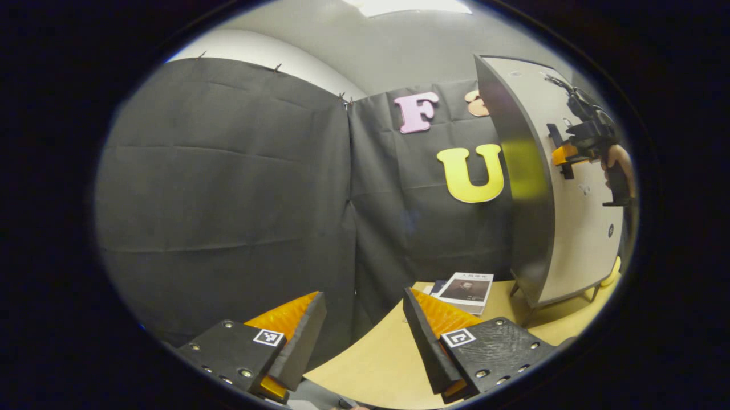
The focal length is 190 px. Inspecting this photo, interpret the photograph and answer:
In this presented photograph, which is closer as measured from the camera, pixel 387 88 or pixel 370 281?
pixel 370 281

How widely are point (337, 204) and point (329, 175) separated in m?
0.183

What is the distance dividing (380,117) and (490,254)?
114.3 cm

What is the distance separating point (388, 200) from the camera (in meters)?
1.008

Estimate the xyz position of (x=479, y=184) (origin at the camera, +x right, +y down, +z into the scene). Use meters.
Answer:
(0.578, -0.129, 0.776)

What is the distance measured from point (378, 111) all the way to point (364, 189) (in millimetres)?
630

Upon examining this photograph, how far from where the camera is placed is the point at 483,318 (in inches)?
15.93

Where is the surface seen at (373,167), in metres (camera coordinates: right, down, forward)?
(0.053, -0.267, 1.054)

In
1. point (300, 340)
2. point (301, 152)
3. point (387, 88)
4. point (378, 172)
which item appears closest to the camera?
point (300, 340)

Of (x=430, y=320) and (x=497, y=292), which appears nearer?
(x=430, y=320)

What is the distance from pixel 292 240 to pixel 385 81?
2.824 meters

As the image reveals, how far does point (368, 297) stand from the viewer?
1.047 metres

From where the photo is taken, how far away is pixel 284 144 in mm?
761

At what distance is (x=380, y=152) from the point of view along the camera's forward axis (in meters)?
1.051

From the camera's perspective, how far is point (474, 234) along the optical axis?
784mm

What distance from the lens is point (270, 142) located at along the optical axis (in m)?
0.701

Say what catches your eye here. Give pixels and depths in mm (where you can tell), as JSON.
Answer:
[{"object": "bench", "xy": [376, 364]}, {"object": "book", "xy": [467, 290], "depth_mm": 496}]

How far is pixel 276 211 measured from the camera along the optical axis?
703 millimetres
